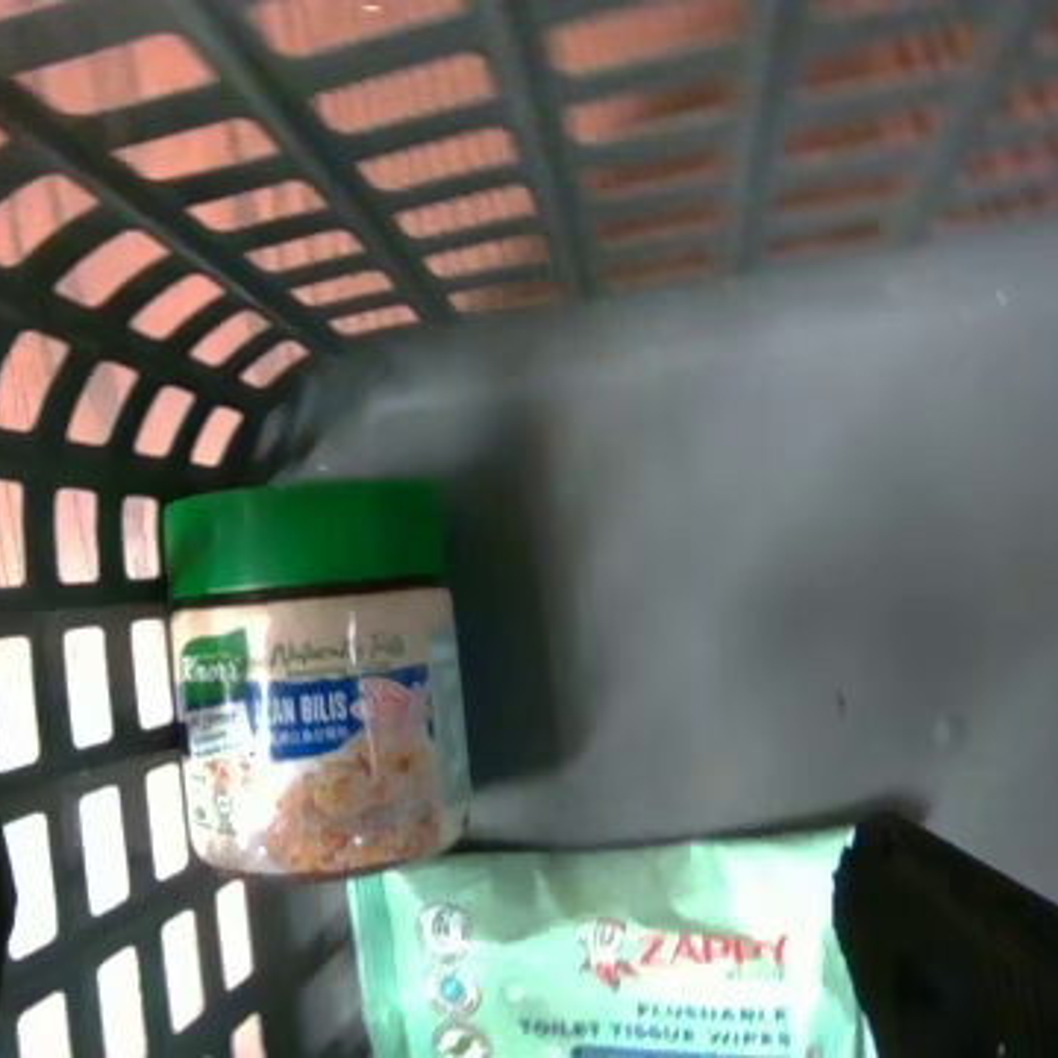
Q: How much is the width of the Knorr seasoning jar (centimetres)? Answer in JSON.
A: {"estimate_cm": 6.1}
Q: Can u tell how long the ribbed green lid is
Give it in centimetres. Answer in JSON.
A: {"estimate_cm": 6.2}
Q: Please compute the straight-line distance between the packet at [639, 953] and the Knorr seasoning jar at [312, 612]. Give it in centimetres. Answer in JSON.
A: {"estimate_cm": 10.9}
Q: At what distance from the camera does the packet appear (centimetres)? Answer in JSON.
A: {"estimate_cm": 21.7}
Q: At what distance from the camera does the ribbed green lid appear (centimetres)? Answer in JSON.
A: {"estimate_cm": 20.1}
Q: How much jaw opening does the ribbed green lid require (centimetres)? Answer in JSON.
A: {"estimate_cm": 2.1}
